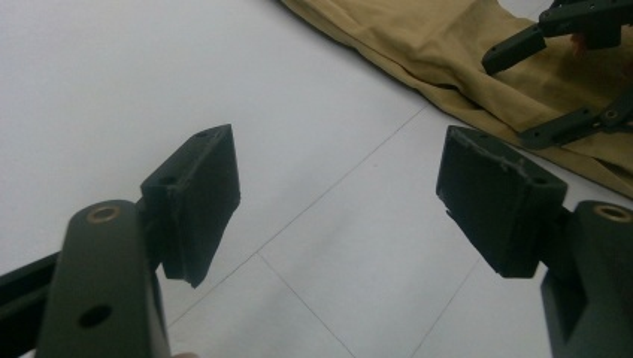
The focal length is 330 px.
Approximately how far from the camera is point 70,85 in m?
0.221

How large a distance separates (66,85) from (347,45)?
0.680 feet

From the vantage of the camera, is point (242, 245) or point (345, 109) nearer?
point (242, 245)

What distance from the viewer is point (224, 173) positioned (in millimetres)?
102

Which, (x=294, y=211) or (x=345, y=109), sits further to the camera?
(x=345, y=109)

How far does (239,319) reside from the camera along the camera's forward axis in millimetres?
159

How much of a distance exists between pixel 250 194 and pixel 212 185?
4.06 inches

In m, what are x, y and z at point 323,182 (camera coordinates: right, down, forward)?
(0.004, 0.002, 0.205)

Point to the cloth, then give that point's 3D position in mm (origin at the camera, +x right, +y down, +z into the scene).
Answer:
[448, 51], at (98, -95, 239)

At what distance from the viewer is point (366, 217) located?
0.196 m

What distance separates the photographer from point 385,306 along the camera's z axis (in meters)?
0.171

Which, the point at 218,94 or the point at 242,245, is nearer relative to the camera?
the point at 242,245

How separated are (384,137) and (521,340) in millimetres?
143

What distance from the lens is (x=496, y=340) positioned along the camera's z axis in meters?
0.168

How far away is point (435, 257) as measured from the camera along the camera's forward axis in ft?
0.617

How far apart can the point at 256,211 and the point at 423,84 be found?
15.7 cm

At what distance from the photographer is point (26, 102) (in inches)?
8.26

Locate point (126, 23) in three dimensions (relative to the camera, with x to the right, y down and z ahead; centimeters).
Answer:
(-15.4, -12.6, 26.0)
